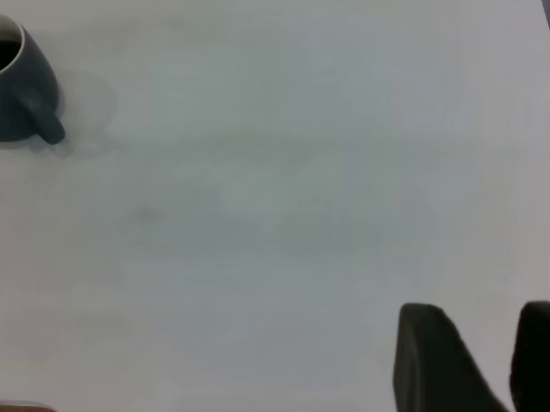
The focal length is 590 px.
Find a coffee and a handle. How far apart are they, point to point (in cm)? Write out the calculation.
Coffee: pixel (2, 50), depth ≈ 52.8 cm
Handle: pixel (52, 132), depth ≈ 53.5 cm
Gap across the image ≈ 8.2 cm
Depth gap = 53.5 - 52.8 = 0.7 cm
Total distance = √(gap across the image² + depth gap²) = √(8.2² + 0.7²) = 8.2 cm
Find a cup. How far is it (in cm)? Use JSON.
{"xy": [6, 106], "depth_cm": 51.2}
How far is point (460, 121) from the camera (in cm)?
57.1
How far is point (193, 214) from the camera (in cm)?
52.0
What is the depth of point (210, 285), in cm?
48.9
